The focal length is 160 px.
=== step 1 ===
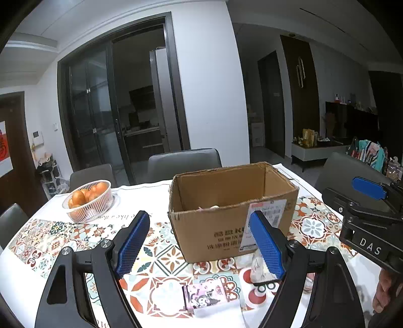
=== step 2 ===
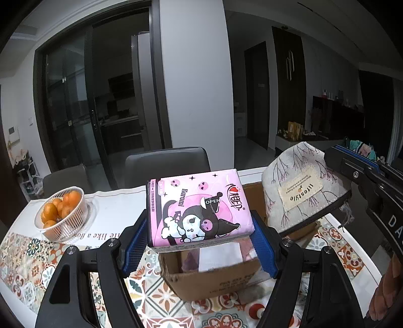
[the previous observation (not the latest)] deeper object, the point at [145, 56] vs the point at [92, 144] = point at [145, 56]
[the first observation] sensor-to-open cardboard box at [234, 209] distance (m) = 0.24
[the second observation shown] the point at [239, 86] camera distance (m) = 3.16
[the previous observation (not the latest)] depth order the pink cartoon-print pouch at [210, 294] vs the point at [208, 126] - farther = point at [208, 126]
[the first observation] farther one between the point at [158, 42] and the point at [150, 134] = point at [150, 134]
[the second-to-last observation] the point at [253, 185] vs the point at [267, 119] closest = point at [253, 185]
